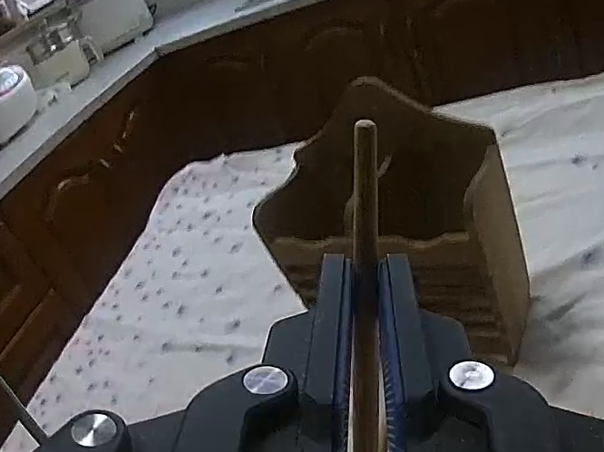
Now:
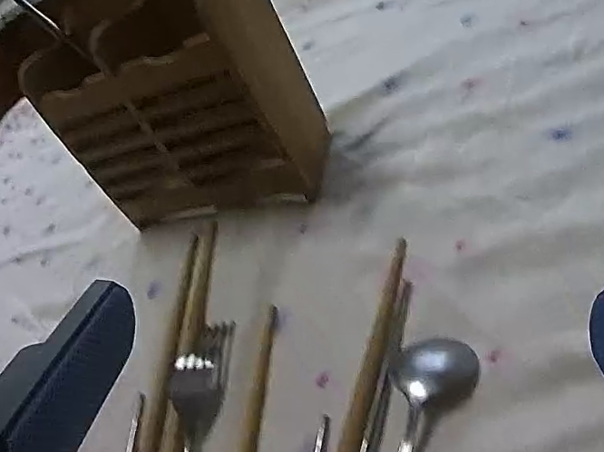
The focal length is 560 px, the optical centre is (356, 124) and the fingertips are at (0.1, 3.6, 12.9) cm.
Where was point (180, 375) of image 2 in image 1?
out of view
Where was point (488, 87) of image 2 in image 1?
out of view
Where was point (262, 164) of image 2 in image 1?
[480, 333]
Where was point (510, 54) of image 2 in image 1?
out of view
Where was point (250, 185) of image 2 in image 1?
[464, 344]
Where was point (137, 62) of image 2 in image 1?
[391, 239]
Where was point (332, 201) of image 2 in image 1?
[532, 368]
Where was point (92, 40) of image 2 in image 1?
[347, 210]
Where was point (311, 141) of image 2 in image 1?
[520, 311]
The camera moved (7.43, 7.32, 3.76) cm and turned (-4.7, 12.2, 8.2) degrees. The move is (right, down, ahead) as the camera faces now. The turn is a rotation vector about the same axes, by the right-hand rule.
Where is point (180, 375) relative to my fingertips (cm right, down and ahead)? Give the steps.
Match in image 1: out of view, so can't triangulate
Depth ~ 23.9 cm
Right of the camera ~ -8.4 cm
Down from the camera ~ 12.0 cm
Offset = (right, down, depth) - fingertips = (-8.4, 12.0, 23.9) - (0.1, 3.6, 12.9) = (-8.5, 8.4, 11.0) cm
Between the fingers? no
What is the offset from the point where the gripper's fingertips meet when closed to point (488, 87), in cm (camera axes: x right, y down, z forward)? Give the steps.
Match in image 1: out of view, so can't triangulate
Depth ~ 33.8 cm
Right of the camera = (x - centre x) * depth / focal length = (488 - 356) * 33.8 / 560 = 8.0 cm
Down from the camera = (y - centre y) * depth / focal length = (87 - 124) * 33.8 / 560 = -2.2 cm
Offset = (right, down, depth) - fingertips = (8.0, -2.2, 33.8) - (0.1, 3.6, 12.9) = (7.9, -5.8, 20.9) cm
Between the fingers? no
